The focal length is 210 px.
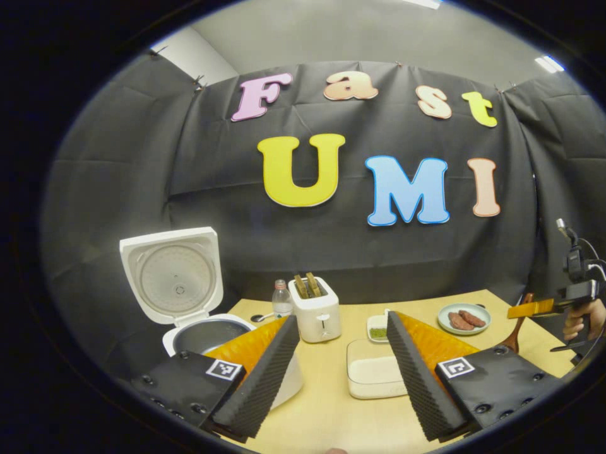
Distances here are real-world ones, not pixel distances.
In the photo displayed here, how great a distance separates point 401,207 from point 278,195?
0.509 meters

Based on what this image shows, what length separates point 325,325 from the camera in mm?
566

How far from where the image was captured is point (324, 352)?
526 mm

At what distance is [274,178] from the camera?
809 millimetres

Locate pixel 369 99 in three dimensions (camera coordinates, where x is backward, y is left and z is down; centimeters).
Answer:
(-71.6, -26.9, -67.5)

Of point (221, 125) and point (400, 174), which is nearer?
point (400, 174)

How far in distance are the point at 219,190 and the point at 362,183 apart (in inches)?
24.62

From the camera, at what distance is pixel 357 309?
0.778 metres

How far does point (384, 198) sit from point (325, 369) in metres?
0.730

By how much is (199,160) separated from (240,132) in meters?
0.248

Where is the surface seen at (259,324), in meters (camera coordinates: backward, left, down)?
(-0.736, 0.197, 0.451)

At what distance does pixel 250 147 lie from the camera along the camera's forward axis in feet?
2.686

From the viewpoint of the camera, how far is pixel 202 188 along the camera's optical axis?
0.858 m

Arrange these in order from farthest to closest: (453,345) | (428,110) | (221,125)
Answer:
(221,125) > (428,110) > (453,345)

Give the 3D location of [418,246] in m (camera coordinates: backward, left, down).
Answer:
(-0.741, -0.479, 0.092)

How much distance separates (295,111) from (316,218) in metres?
0.565

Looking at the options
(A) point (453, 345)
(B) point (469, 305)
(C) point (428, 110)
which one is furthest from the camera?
(C) point (428, 110)

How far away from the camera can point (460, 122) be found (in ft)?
2.059

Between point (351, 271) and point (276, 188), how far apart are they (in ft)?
1.634

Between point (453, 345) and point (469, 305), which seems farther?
point (469, 305)

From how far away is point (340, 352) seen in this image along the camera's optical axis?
0.511 m

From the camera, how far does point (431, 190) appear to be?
0.706m

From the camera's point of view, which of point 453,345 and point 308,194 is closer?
point 453,345
